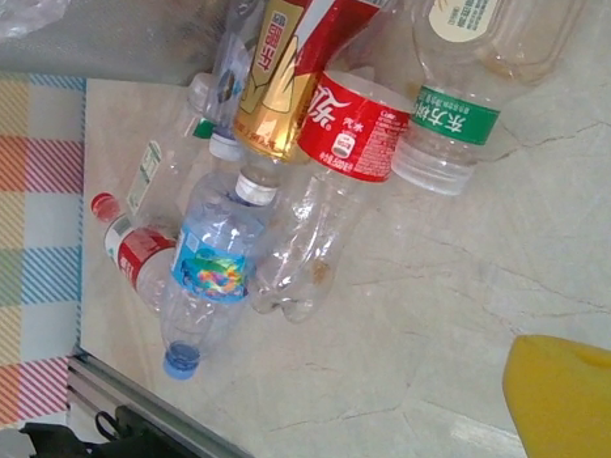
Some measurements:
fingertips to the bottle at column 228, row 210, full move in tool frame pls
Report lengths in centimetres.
1.1 left, then 12.3 down, then 26.6 forward
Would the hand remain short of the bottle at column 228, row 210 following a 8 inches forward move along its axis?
yes
